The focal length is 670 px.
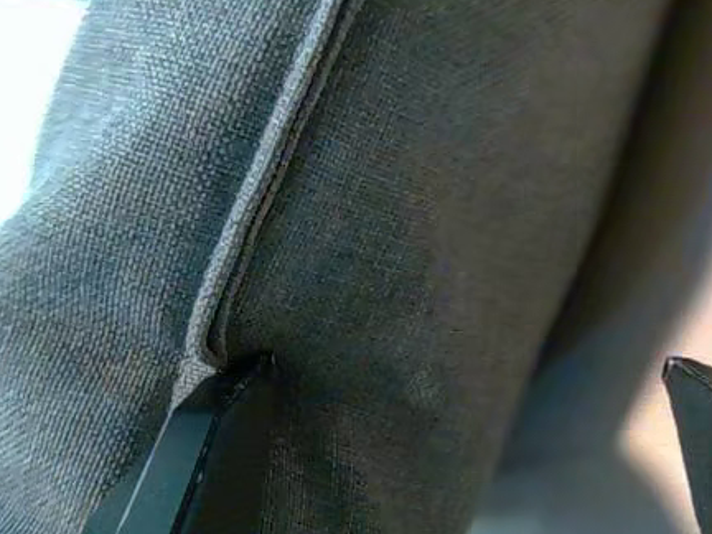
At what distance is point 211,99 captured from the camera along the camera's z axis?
10.2 centimetres

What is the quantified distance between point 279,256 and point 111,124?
35mm

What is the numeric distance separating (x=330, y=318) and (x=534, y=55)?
0.185 ft

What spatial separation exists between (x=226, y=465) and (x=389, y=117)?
55 mm

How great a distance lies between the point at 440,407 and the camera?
0.397ft

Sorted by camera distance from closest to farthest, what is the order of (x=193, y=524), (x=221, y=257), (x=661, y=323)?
(x=193, y=524)
(x=221, y=257)
(x=661, y=323)

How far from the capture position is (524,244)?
12.4cm

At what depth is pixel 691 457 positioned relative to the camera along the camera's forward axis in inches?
4.05

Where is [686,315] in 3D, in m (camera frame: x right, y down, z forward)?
(0.074, 0.011, 0.144)

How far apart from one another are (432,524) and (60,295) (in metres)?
0.08

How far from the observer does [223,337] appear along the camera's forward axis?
101mm

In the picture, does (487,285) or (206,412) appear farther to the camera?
(487,285)

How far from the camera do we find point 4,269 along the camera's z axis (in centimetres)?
10.9

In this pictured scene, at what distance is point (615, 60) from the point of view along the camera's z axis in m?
0.13

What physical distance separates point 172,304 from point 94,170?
2.4cm

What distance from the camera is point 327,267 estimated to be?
0.337 ft

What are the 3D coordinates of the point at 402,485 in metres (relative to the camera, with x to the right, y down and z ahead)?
(0.009, 0.040, 0.119)

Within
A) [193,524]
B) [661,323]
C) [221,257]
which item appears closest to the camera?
[193,524]

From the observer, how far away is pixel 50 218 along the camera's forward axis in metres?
0.11

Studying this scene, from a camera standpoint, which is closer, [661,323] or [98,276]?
[98,276]

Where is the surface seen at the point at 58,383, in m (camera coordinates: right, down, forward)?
(-0.046, 0.018, 0.107)

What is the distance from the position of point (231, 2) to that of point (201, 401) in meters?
0.06

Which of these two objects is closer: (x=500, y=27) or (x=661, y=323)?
(x=500, y=27)
